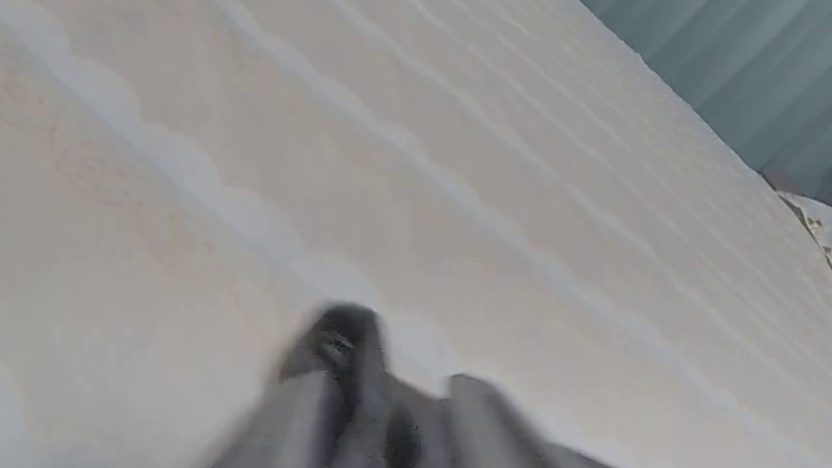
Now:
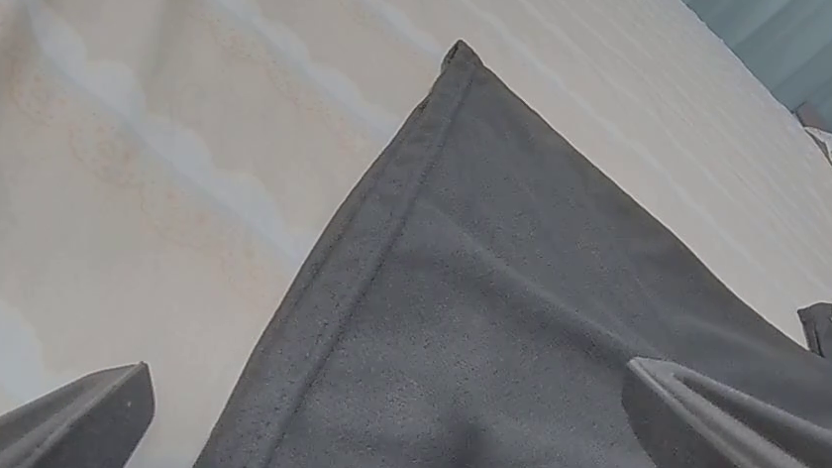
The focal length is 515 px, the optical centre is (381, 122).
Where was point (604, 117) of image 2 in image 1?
[587, 281]
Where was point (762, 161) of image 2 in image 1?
[759, 257]
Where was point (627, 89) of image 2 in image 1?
[612, 209]
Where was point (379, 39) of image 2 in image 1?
[117, 223]
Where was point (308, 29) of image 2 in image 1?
out of view
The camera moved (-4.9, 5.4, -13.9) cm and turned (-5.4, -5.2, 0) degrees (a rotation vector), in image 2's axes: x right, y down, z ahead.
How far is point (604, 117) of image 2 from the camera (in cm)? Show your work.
In image 1: (587, 281)
Lens distortion: too large to triangulate
Estimated depth ≈ 34.8 cm
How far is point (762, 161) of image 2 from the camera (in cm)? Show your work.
In image 1: (759, 257)
Lens distortion: too large to triangulate
Estimated depth ≈ 59.5 cm
